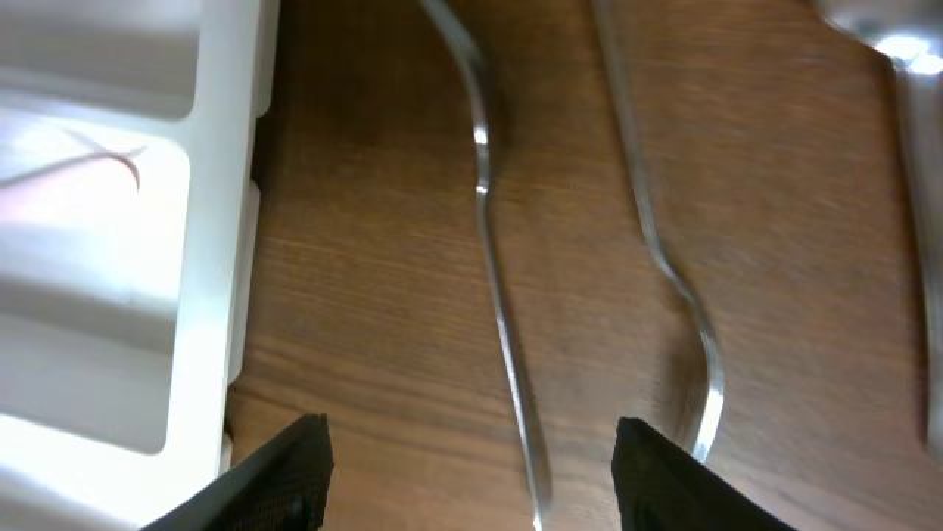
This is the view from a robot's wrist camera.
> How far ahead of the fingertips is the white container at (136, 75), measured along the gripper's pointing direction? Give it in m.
0.129 m.
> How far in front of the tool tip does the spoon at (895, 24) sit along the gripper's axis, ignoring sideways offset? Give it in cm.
8.6 cm.
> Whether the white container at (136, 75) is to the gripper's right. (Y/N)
N.
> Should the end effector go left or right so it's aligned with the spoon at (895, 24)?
Right.
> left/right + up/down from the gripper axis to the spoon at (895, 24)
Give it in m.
Right by 0.126 m and up by 0.077 m.
